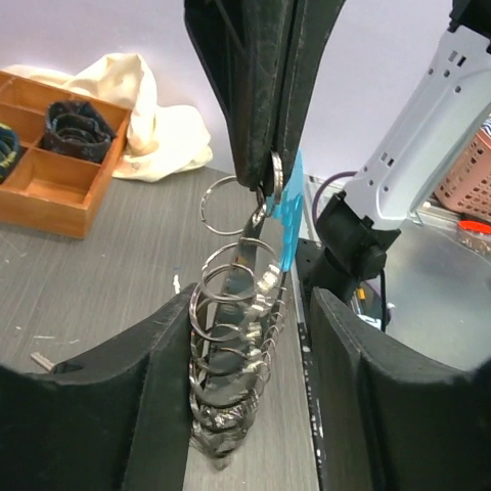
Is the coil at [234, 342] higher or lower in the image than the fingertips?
Lower.

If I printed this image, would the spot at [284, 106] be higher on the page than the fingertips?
Yes.

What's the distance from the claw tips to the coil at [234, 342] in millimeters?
29 mm.

